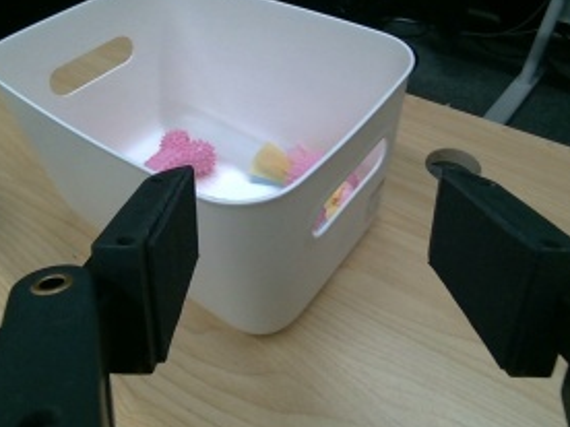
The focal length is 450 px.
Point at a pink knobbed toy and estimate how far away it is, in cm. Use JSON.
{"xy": [182, 149], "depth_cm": 40.1}
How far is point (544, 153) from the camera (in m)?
0.42
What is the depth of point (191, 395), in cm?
28.3
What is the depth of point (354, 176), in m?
0.34
